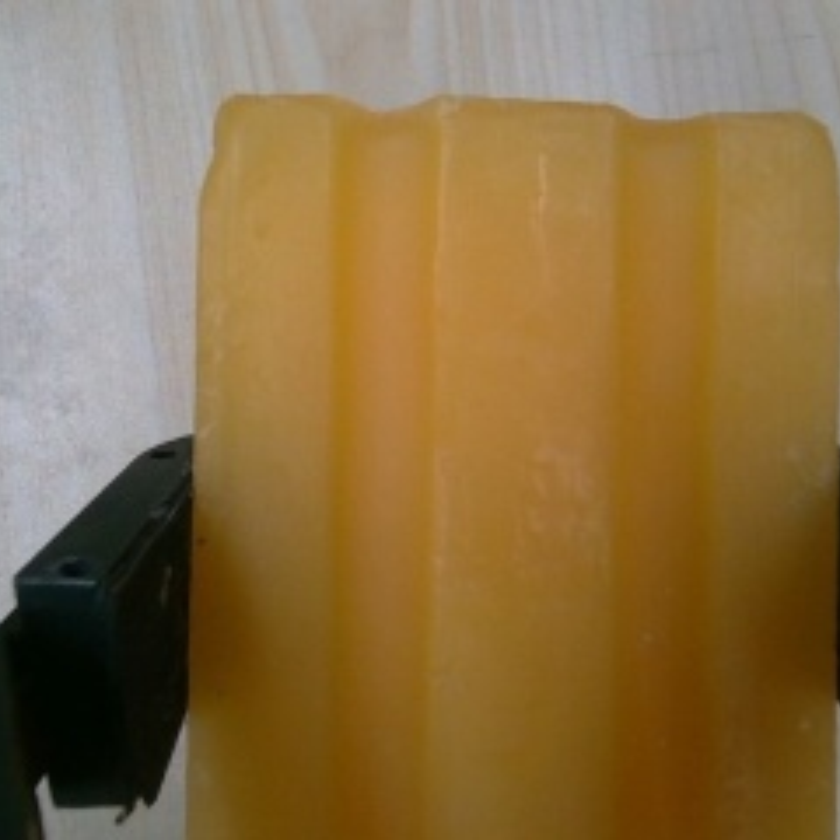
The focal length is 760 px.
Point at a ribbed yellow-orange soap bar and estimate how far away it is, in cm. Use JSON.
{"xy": [519, 456], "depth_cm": 7.6}
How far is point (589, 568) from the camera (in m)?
0.076
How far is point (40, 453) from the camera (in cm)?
17.5
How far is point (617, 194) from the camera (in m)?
0.078
